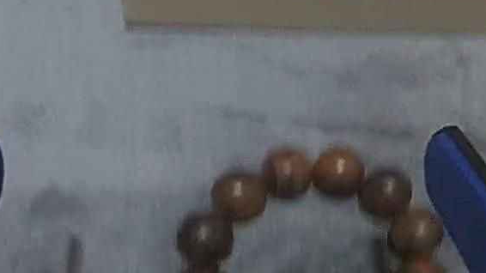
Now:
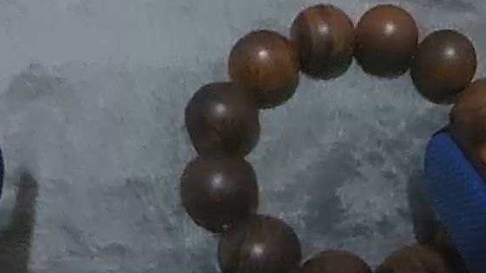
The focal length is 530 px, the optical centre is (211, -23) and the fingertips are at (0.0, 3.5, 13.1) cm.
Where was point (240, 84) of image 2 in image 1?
[219, 213]
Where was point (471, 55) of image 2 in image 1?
[407, 189]
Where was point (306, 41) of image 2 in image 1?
[272, 177]
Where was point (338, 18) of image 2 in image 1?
[299, 160]
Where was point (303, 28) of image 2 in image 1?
[270, 168]
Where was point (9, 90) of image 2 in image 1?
[30, 206]
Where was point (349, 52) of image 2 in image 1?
[307, 185]
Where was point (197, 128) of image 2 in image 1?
[185, 247]
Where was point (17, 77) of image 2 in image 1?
[37, 195]
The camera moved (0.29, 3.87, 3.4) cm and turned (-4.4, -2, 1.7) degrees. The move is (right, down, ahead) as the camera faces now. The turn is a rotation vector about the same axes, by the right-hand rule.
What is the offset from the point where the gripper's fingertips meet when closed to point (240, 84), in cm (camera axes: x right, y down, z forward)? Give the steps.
Same point in image 1: (219, 213)
Lens distortion: too large to triangulate
Depth ≈ 14.4 cm
Right of the camera = (x − centre x) × depth ÷ focal length = (240 − 211) × 14.4 ÷ 530 = 0.8 cm
Down from the camera = (y − centre y) × depth ÷ focal length = (84 − (-23)) × 14.4 ÷ 530 = 2.9 cm
From the fingertips = (right, down, depth) − fingertips = (0.8, 2.9, 14.4) − (0.0, 3.5, 13.1) = (0.8, -0.6, 1.3) cm
Is that point where the fingertips would close? maybe
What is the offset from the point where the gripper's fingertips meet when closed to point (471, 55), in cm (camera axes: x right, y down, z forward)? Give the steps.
Same point in image 1: (407, 189)
Lens distortion: too large to triangulate
Depth ≈ 14.1 cm
Right of the camera ≈ 7.7 cm
Down from the camera ≈ 2.3 cm
From the fingertips = (right, down, depth) − fingertips = (7.7, 2.3, 14.1) − (0.0, 3.5, 13.1) = (7.7, -1.2, 1.0) cm
Is that point where the fingertips would close? no
